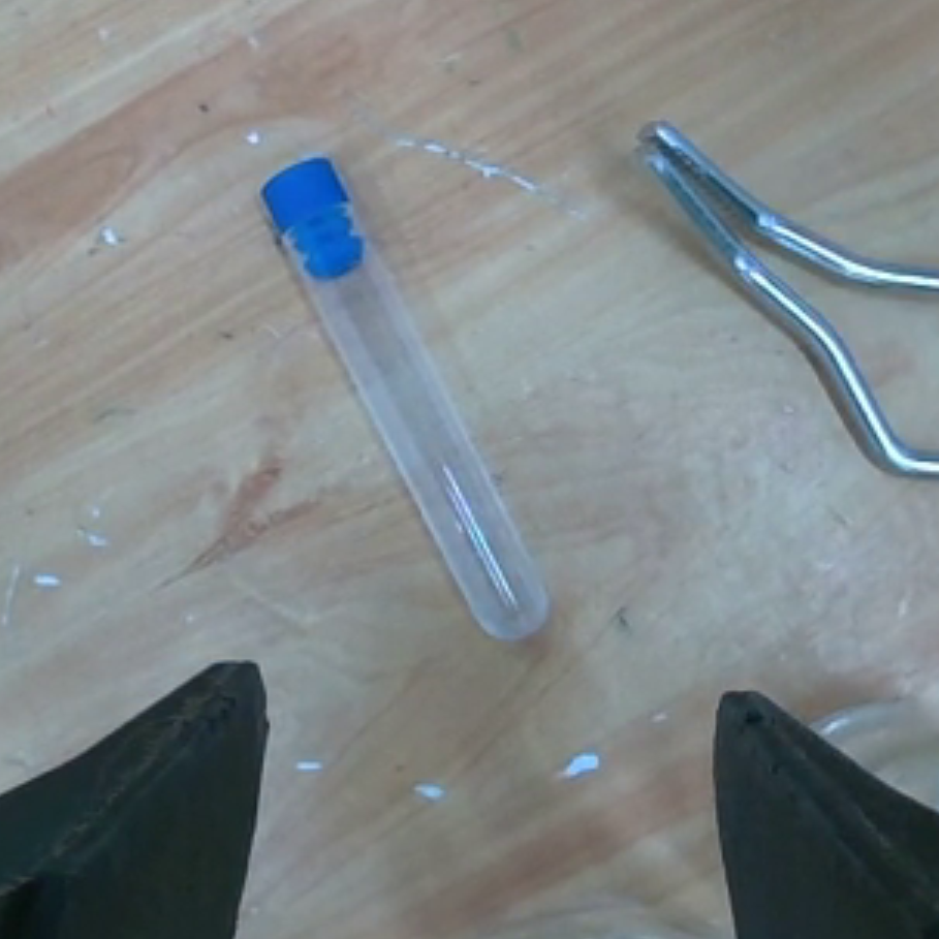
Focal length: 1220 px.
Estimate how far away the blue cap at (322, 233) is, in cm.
19.2
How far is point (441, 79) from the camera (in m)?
0.20
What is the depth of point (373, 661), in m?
0.21
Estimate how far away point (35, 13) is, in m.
0.20
